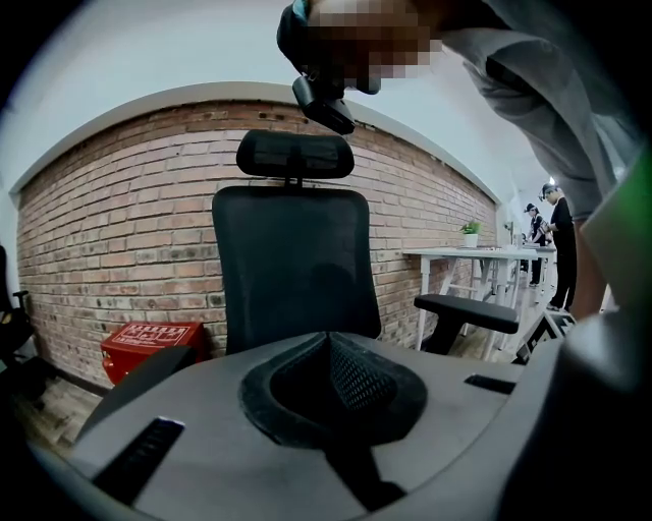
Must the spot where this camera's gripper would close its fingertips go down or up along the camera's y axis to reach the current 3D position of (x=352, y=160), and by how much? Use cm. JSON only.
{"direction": "up", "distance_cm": 38.2}

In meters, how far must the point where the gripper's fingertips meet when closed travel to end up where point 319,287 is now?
0.336

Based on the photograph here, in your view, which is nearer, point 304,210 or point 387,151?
point 304,210

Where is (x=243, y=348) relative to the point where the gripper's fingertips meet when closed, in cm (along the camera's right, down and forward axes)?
(-22.4, 18.3, 22.8)

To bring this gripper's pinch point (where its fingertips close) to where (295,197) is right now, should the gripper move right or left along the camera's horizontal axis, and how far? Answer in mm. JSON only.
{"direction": "left", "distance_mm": 112}

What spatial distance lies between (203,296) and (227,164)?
1.686 ft

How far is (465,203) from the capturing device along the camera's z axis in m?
1.153

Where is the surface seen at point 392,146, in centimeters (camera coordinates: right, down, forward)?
(40.3, -69.2, 77.9)

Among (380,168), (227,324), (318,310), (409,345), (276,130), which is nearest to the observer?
(227,324)

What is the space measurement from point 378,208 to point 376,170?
213 mm

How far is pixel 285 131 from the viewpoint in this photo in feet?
1.825

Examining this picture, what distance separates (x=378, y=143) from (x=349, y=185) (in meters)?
0.372

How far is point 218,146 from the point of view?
0.460 m

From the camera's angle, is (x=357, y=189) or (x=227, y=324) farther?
(x=357, y=189)

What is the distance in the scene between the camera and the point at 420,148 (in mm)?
851

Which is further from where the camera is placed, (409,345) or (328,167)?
(409,345)

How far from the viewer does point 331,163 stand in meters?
0.469

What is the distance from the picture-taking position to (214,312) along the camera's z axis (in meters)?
0.484

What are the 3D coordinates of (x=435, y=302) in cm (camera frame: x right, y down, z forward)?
(25.8, 10.7, 31.5)

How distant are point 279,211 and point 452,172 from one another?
1572mm

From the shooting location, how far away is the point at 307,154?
444 millimetres

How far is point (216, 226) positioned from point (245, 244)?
0.353 feet

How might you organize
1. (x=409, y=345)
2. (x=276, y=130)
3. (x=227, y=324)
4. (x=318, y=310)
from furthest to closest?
(x=409, y=345)
(x=276, y=130)
(x=318, y=310)
(x=227, y=324)

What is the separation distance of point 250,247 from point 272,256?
2.71 inches

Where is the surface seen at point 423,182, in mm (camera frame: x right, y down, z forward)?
(653, -515, 883)

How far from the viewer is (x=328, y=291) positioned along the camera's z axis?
44.9 centimetres

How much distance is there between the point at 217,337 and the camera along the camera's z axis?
1.595 ft
